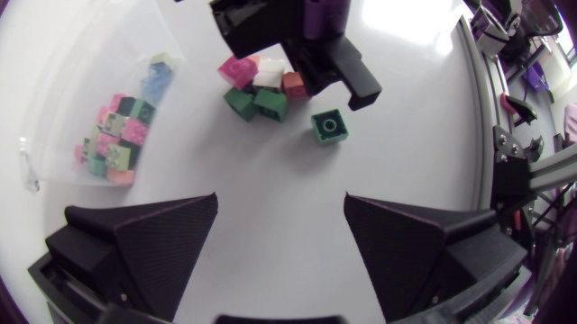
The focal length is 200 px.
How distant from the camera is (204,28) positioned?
1.016ft

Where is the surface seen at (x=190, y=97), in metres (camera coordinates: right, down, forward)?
(-0.128, -0.070, 0.267)

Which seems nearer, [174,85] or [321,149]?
[321,149]

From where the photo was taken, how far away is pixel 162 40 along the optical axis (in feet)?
0.736

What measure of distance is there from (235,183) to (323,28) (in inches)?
7.07

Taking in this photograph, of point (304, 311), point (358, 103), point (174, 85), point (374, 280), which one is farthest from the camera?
point (174, 85)

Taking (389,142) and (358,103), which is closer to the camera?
(358,103)

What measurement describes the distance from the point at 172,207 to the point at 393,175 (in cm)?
21.9

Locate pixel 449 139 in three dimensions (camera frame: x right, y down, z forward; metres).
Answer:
(0.227, -0.009, 0.204)

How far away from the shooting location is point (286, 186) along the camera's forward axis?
21.8cm

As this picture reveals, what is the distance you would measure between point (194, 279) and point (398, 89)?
1.178ft

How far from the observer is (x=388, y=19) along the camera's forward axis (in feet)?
0.887

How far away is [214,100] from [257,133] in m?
0.081

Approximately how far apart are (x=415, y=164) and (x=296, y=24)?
20.0 centimetres

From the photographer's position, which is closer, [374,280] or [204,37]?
[374,280]

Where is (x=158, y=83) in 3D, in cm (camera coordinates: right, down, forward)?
(-17.9, -9.4, 25.2)

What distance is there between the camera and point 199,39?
302 millimetres

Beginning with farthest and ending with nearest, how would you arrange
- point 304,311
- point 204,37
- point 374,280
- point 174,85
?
point 204,37 → point 174,85 → point 304,311 → point 374,280

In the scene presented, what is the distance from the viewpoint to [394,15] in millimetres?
272

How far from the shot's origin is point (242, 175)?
0.227m

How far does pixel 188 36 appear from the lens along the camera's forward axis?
310 millimetres

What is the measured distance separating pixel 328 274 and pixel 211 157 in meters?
0.191

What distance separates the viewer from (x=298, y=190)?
21.5cm
